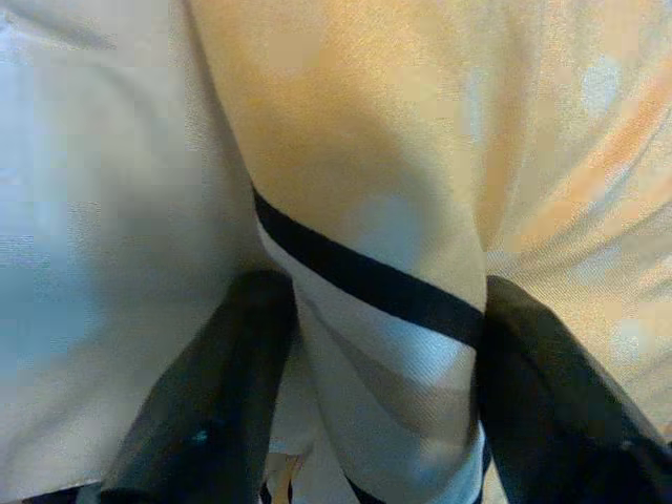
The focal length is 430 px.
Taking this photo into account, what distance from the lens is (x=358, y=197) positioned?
6.1 centimetres

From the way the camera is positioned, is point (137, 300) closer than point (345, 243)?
No

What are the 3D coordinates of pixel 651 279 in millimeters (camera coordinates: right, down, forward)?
(78, 6, 107)

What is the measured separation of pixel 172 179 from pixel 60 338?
40mm

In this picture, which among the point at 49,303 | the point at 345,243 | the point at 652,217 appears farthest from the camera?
the point at 652,217

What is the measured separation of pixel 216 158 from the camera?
0.078 m

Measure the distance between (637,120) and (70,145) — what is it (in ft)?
0.382

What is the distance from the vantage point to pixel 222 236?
0.276 feet

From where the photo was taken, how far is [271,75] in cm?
6.4

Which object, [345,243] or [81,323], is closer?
[345,243]

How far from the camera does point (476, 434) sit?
3.12 inches

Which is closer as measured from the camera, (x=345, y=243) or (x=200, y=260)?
(x=345, y=243)

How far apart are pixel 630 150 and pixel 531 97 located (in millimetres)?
34

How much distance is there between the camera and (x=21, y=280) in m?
0.079

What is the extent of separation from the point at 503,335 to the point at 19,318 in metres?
0.089

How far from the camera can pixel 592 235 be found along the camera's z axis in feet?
0.341

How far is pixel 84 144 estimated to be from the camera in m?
0.076

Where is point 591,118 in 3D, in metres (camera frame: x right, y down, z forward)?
(0.053, -0.029, 0.090)

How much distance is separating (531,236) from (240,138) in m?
0.068

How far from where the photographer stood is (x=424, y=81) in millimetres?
64

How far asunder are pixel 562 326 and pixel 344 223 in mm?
40

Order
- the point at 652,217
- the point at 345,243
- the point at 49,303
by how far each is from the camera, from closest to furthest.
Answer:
1. the point at 345,243
2. the point at 49,303
3. the point at 652,217

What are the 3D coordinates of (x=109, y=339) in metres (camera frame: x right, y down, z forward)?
(-0.048, 0.018, 0.088)
